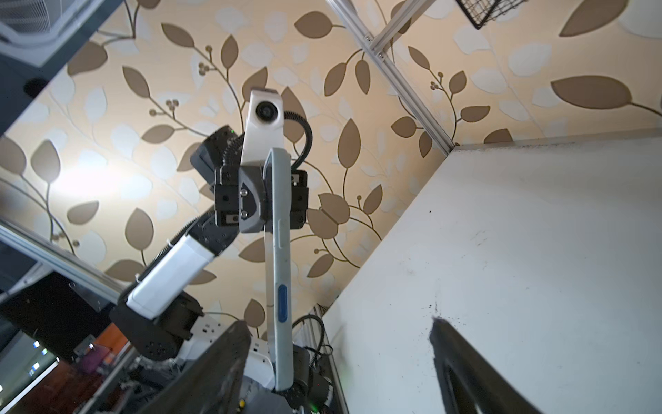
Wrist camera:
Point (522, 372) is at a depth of 31.7 cm.
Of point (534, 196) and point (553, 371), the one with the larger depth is point (534, 196).
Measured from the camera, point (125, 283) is 66.6 cm away.
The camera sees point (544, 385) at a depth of 29.3 cm.
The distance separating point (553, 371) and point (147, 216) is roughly 90.4 cm.
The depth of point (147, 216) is 65.5 cm.
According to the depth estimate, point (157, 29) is 59.2 cm from the camera.
